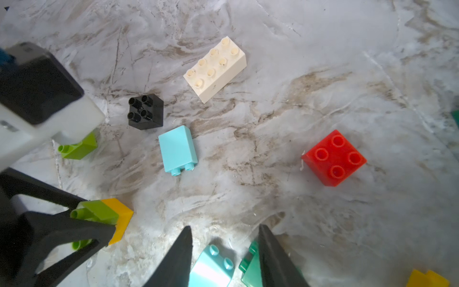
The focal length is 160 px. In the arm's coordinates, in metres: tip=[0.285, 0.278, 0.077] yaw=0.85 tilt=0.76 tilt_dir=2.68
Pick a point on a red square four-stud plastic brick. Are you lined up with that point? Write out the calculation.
Red square four-stud plastic brick: pixel (334, 158)
Going straight down, the gripper lands at: (242, 217)
Gap right in the picture ≈ 0.077 m
Gap up in the picture ≈ 0.047 m
Picture right, in the arm's axes = (cos(yaw), sin(yaw)) = (cos(0.85), sin(0.85)) = (0.660, 0.751)
Picture up, in the arm's axes = (-sin(yaw), cos(yaw)) = (-0.751, 0.660)
Move = gap right × picture right + gap up × picture up = 0.077 × (0.660, 0.751) + 0.047 × (-0.751, 0.660) = (0.016, 0.089) m
Target = tip + move = (0.285, 0.278) + (0.016, 0.089) = (0.301, 0.367) m
Distance to move = √(0.016² + 0.089²) = 0.090 m
Lined up (within 0.02 m)? 0.090 ≥ 0.02, so no
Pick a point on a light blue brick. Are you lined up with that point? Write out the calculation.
Light blue brick: pixel (211, 269)
Going straight down, the gripper lands at: (242, 217)
Gap right in the picture ≈ -0.027 m
Gap up in the picture ≈ -0.038 m
Picture right, in the arm's axes = (cos(yaw), sin(yaw)) = (cos(0.85), sin(0.85)) = (0.660, 0.751)
Picture up, in the arm's axes = (-sin(yaw), cos(yaw)) = (-0.751, 0.660)
Move = gap right × picture right + gap up × picture up = -0.027 × (0.660, 0.751) + (-0.038) × (-0.751, 0.660) = (0.011, -0.045) m
Target = tip + move = (0.285, 0.278) + (0.011, -0.045) = (0.296, 0.233) m
Distance to move = √(0.011² + (-0.045)²) = 0.046 m
Lined up (within 0.02 m)? 0.046 ≥ 0.02, so no
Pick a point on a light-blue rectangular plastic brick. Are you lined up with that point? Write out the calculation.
Light-blue rectangular plastic brick: pixel (177, 149)
Going straight down, the gripper lands at: (242, 217)
Gap right in the picture ≈ -0.063 m
Gap up in the picture ≈ 0.061 m
Picture right, in the arm's axes = (cos(yaw), sin(yaw)) = (cos(0.85), sin(0.85)) = (0.660, 0.751)
Picture up, in the arm's axes = (-sin(yaw), cos(yaw)) = (-0.751, 0.660)
Move = gap right × picture right + gap up × picture up = -0.063 × (0.660, 0.751) + 0.061 × (-0.751, 0.660) = (-0.087, -0.007) m
Target = tip + move = (0.285, 0.278) + (-0.087, -0.007) = (0.198, 0.271) m
Distance to move = √((-0.087)² + (-0.007)²) = 0.087 m
Lined up (within 0.02 m)? 0.087 ≥ 0.02, so no
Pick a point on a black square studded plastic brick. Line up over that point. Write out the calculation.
Black square studded plastic brick: pixel (146, 112)
Going straight down, the gripper lands at: (242, 217)
Gap right in the picture ≈ -0.097 m
Gap up in the picture ≈ 0.098 m
Picture right, in the arm's axes = (cos(yaw), sin(yaw)) = (cos(0.85), sin(0.85)) = (0.660, 0.751)
Picture up, in the arm's axes = (-sin(yaw), cos(yaw)) = (-0.751, 0.660)
Move = gap right × picture right + gap up × picture up = -0.097 × (0.660, 0.751) + 0.098 × (-0.751, 0.660) = (-0.138, -0.008) m
Target = tip + move = (0.285, 0.278) + (-0.138, -0.008) = (0.147, 0.270) m
Distance to move = √((-0.138)² + (-0.008)²) = 0.138 m
Lined up before the move (within 0.02 m)? 0.138 ≥ 0.02, so no
